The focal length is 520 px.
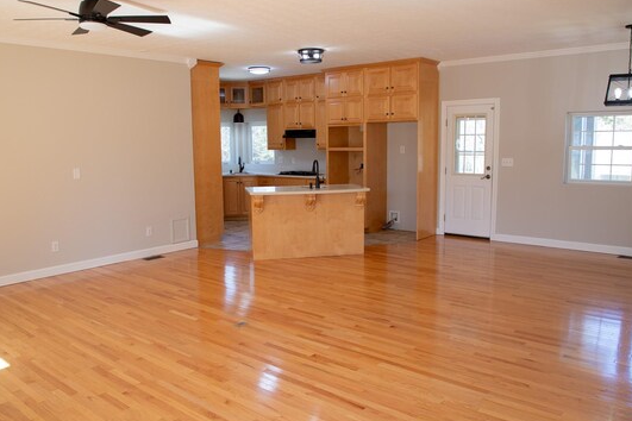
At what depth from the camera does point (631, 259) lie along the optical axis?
6579 millimetres

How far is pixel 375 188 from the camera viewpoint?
854 centimetres

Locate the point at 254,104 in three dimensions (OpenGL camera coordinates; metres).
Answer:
(-1.20, 2.05, -10.11)

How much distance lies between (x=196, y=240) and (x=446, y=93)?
14.3 ft

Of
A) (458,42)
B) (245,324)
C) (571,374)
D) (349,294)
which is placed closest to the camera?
(571,374)

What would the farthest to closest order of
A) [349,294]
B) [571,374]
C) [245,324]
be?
[349,294]
[245,324]
[571,374]

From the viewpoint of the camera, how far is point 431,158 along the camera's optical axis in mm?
8060

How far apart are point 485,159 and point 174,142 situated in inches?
178

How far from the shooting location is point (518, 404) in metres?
3.07

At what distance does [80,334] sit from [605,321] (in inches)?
171

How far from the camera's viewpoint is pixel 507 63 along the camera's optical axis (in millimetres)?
7436

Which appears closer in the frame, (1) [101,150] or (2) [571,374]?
(2) [571,374]

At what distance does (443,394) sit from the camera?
3211 millimetres

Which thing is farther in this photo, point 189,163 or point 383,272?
point 189,163

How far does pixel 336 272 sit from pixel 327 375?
8.68ft

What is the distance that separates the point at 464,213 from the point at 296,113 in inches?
137

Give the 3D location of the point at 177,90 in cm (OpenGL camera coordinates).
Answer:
(-191, 165, -722)

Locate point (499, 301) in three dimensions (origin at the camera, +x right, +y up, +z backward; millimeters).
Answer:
(1732, -862, -4998)

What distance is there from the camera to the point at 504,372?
11.5ft

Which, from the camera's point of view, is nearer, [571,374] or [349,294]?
[571,374]

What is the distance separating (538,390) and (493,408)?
0.41m

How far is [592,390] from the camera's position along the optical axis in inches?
128

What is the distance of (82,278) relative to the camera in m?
5.92
